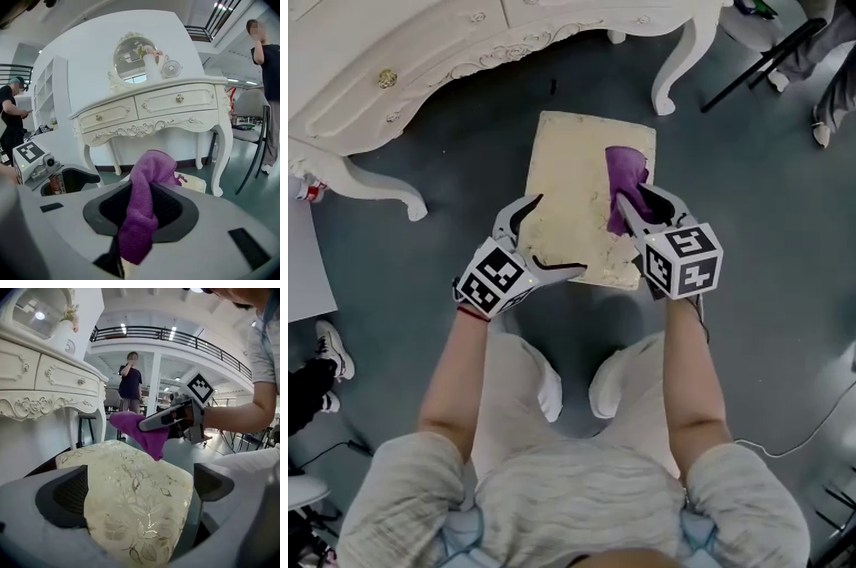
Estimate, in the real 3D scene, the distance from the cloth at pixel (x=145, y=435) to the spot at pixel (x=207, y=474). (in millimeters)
approximately 133 mm

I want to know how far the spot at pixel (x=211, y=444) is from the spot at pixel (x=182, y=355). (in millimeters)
approximately 2724 mm

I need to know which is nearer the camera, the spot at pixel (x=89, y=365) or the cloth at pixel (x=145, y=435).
the cloth at pixel (x=145, y=435)

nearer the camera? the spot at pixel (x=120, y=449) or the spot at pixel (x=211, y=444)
the spot at pixel (x=120, y=449)

